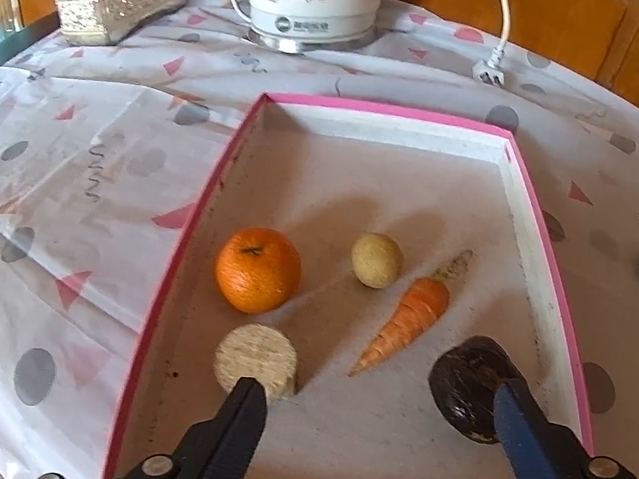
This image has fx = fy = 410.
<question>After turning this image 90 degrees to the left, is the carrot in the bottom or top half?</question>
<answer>Top</answer>
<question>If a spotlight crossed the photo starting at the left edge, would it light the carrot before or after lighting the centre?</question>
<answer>After</answer>
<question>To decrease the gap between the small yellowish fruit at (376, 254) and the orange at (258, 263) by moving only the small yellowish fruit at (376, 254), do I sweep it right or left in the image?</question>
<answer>Left</answer>
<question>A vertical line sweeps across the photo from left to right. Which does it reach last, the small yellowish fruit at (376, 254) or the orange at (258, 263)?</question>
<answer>The small yellowish fruit</answer>
